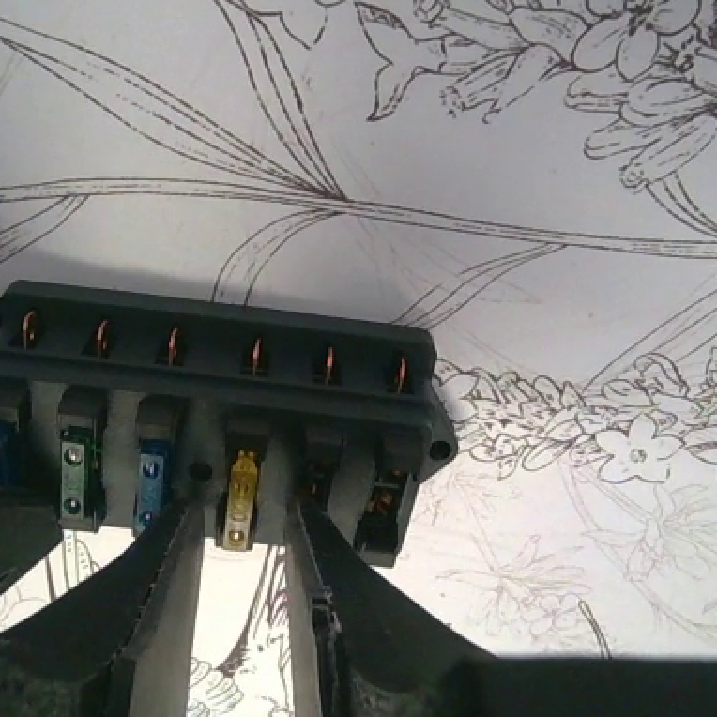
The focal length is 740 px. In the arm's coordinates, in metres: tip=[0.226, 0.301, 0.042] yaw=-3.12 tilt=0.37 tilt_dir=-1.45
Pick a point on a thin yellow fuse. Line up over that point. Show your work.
Thin yellow fuse: pixel (246, 475)
Going straight down, the gripper lands at: (223, 508)
Error right in the picture ≈ 0.004 m
Error up in the picture ≈ 0.008 m
Picture right, in the arm's axes = (cos(yaw), sin(yaw)) = (cos(-3.12), sin(-3.12)) = (-1.000, -0.022)
Picture up, in the arm's axes = (-sin(yaw), cos(yaw)) = (0.022, -1.000)
Move = error right × picture right + error up × picture up = 0.004 × (-1.000, -0.022) + 0.008 × (0.022, -1.000) = (-0.004, -0.008) m
Target = tip + move = (0.226, 0.301) + (-0.004, -0.008) = (0.222, 0.293) m
Distance to move = √((-0.004)² + (-0.008)²) = 0.009 m
Lined up to begin with (within 0.02 m)? 0.009 < 0.02, so yes
